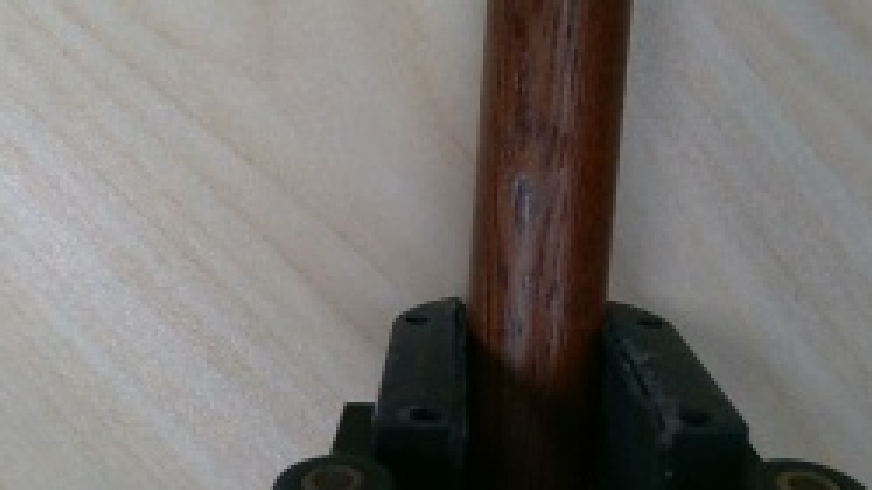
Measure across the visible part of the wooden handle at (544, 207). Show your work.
Physical span ≈ 1.5 cm
Edge pixels: (479, 202), (611, 213)
Span in the image = sqrt((611 - 479)^2 + (213 - 202)^2) = 132 px
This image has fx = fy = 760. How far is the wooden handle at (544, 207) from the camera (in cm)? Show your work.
Depth = focal length * physical span / span in the image = 760 * 1.5 / 132 = 8.6 cm
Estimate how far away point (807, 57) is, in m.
0.107
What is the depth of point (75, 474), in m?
0.112
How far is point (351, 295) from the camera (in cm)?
11.0
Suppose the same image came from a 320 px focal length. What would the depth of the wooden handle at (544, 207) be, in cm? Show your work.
Depth = focal length * physical span / span in the image = 320 * 1.5 / 132 = 3.6 cm
